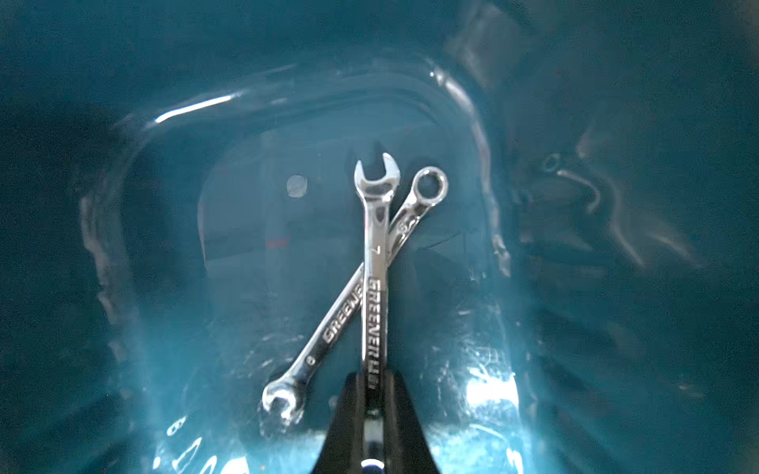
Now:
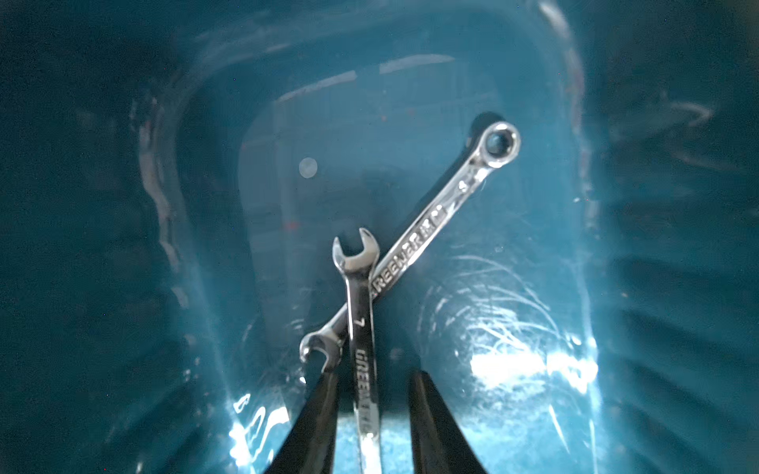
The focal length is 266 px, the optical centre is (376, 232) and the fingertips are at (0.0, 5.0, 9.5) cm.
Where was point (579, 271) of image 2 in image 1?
[500, 318]
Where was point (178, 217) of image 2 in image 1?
[120, 272]
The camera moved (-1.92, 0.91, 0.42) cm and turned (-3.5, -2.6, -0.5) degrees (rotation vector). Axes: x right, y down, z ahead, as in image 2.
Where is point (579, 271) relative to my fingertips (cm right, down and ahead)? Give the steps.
Same point in image 1: (500, 318)
Lens distortion: small
Corrected for the turn = (500, 318) rotated by (3.5, 2.6, 0.5) degrees = (512, 303)
Disparity in x = 512 − 579 = -67 px
Pixels from centre = 512 − 376 = 136 px
Depth = (focal length × move right − pixels from centre × move ahead) ÷ disparity = (266 × (-1.92) − 136 × 0.42) ÷ (-67) = (-510.72 − 57.12) ÷ (-67) = -567.84 ÷ (-67) = 8.5 cm
Right of the camera = (x − centre x) × depth ÷ focal length = (579 − 376) × 8.5 ÷ 266 = 6.5 cm
Down from the camera = (y − centre y) × depth ÷ focal length = (271 − 232) × 8.5 ÷ 266 = 1.2 cm
From the fingertips = (right, down, depth) − fingertips = (6.5, 1.2, 8.5) − (0.0, 5.0, 9.5) = (6.5, -3.8, -1.0) cm
If I closed now, would that point be between the fingertips? no
